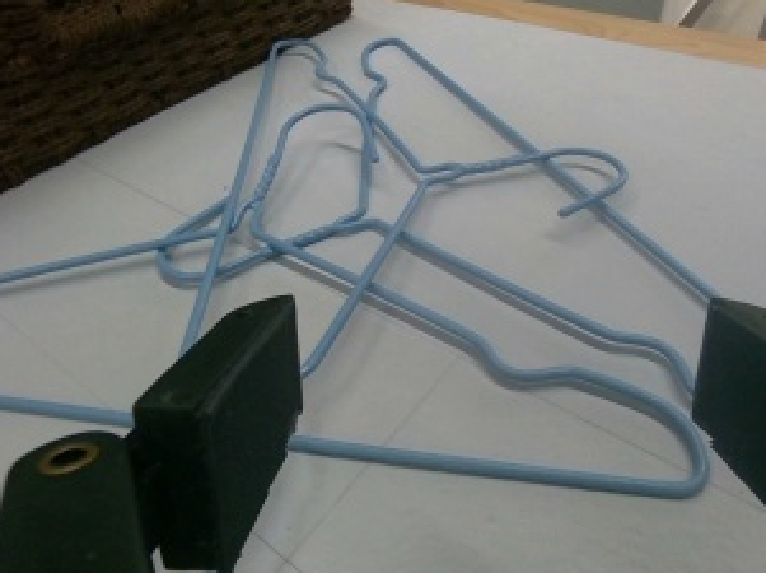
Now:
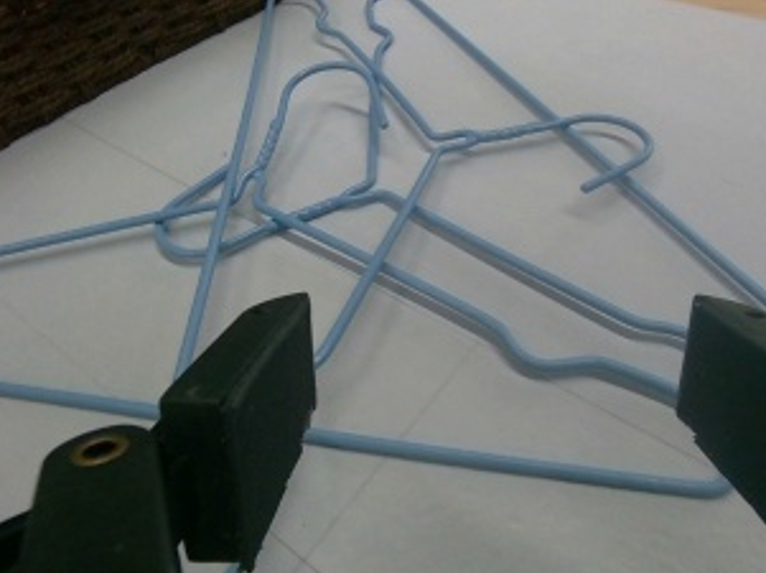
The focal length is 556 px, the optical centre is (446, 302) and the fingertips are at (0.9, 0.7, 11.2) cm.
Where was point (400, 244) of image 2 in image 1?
[387, 267]
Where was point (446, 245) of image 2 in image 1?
[431, 268]
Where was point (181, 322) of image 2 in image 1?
[178, 340]
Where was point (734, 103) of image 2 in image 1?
[705, 137]
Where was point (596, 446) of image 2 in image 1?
[572, 451]
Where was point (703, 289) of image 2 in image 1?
[676, 304]
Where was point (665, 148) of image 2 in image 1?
[639, 178]
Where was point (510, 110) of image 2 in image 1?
[493, 146]
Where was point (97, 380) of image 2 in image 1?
[96, 395]
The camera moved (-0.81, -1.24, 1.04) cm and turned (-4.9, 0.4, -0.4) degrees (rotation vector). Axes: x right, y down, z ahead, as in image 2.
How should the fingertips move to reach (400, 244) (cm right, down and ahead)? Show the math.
In image 1: (387, 267)
Lens distortion: small
With the camera's turn undone = (387, 267) rotated by (4.9, -0.4, 0.4) degrees = (383, 218)
Disparity in y = 218 - 244 = -26 px
Pixels from centre = 218 - 302 = -84 px
Depth = (focal length * move down - pixels from centre * move ahead) / disparity = (556 * (-1.24) - (-84) * 1.04) / (-26) = (-689.44 - (-87.36)) / (-26) = -602.08 / (-26) = 23.2 cm
Right of the camera = (x - centre x) * depth / focal length = (400 - 446) * 23.2 / 556 = -1.9 cm
Down from the camera = (y - centre y) * depth / focal length = (244 - 302) * 23.2 / 556 = -2.4 cm
Offset = (right, down, depth) - fingertips = (-1.9, -2.4, 23.2) - (0.9, 0.7, 11.2) = (-2.8, -3.1, 12.0) cm
Would closing now pinch that exact spot? no
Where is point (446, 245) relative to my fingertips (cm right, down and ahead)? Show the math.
In image 1: (431, 268)
Lens distortion: small
With the camera's turn undone = (431, 268) rotated by (4.9, -0.4, 0.4) degrees = (427, 220)
Disparity in y = 220 - 245 = -25 px
Pixels from centre = 220 - 302 = -82 px
Depth = (focal length * move down - pixels from centre * move ahead) / disparity = (556 * (-1.24) - (-82) * 1.04) / (-25) = (-689.44 - (-85.28)) / (-25) = -604.16 / (-25) = 24.2 cm
Right of the camera = (x - centre x) * depth / focal length = (446 - 446) * 24.2 / 556 = 0.0 cm
Down from the camera = (y - centre y) * depth / focal length = (245 - 302) * 24.2 / 556 = -2.5 cm
Offset = (right, down, depth) - fingertips = (0.0, -2.5, 24.2) - (0.9, 0.7, 11.2) = (-0.9, -3.2, 13.0) cm
Would closing now pinch that exact spot? no
